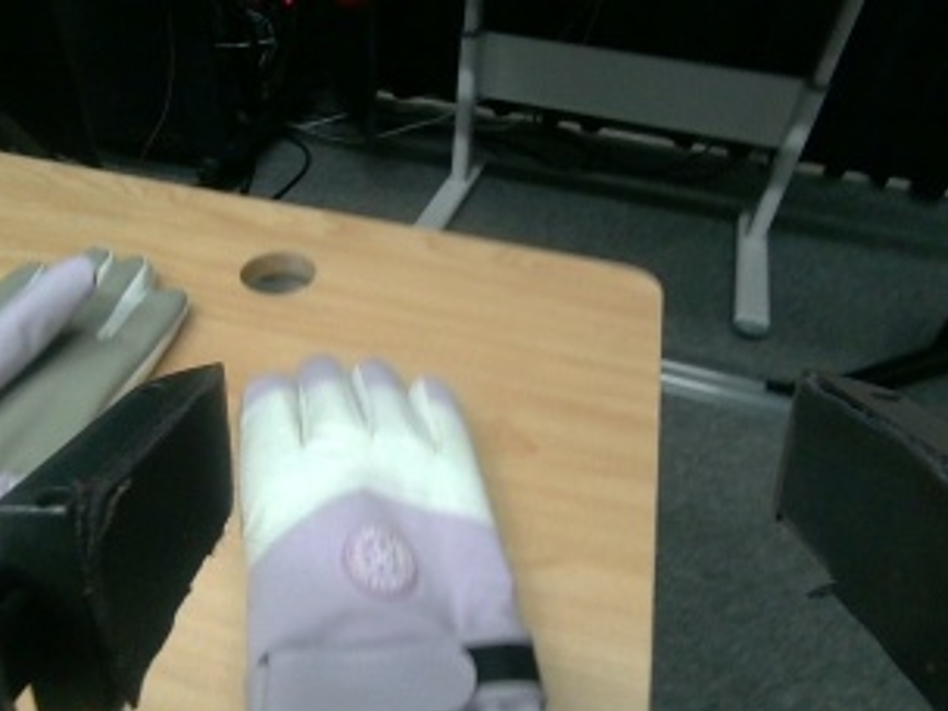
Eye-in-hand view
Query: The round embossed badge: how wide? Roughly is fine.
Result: 1 in
